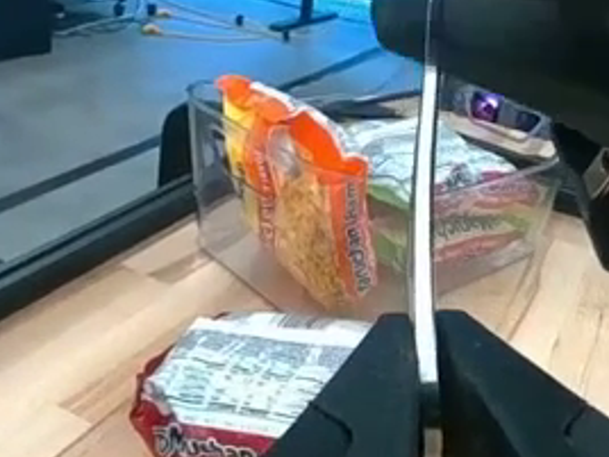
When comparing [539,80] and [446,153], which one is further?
[446,153]

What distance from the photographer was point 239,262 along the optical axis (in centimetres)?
47.1

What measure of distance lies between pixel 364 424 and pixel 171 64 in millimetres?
3805

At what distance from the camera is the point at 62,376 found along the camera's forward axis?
0.379 m

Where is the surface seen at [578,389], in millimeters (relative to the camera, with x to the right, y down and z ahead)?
(156, 92, 408)

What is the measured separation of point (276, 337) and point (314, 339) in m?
0.019

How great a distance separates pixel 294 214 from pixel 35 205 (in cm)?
207.2

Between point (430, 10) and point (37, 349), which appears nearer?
point (430, 10)

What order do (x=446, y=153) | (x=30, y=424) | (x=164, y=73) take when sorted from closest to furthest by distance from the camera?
(x=30, y=424), (x=446, y=153), (x=164, y=73)

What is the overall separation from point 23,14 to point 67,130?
1018mm

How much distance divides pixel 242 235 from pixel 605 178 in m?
0.290

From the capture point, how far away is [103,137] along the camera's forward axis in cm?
283.6

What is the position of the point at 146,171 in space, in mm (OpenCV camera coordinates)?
(-542, -198, 2603)

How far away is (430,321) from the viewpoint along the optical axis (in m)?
0.102

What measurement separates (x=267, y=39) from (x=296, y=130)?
13.079ft

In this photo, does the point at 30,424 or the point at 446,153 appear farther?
the point at 446,153

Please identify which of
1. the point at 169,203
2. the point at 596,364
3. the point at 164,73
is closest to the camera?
the point at 596,364

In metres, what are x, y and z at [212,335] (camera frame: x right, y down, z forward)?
(-0.042, 0.050, 0.348)

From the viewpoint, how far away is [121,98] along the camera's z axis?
323.3 centimetres

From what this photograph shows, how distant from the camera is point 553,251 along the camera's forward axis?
21.85 inches

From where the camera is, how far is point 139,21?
4245mm

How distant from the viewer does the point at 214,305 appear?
44.8 cm

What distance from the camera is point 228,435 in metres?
0.298
